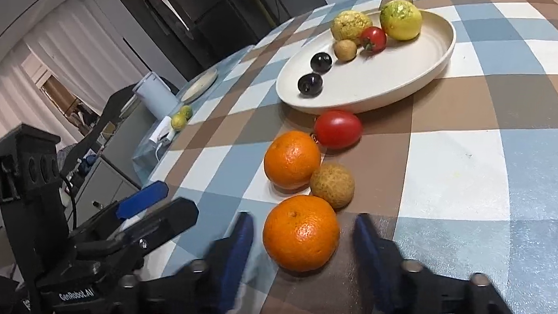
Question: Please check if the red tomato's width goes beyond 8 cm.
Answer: no

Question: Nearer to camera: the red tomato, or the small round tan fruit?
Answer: the small round tan fruit

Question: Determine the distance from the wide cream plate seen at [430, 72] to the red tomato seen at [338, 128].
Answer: about 8.6 cm

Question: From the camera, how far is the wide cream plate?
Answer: about 16.0 cm

